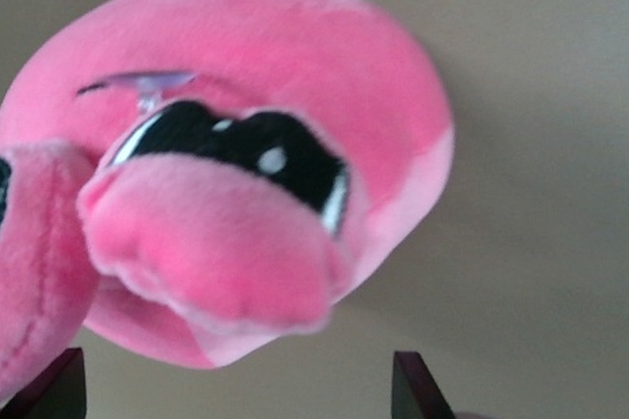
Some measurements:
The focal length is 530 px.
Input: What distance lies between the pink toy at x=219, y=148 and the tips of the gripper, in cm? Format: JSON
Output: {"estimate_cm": 7.8}
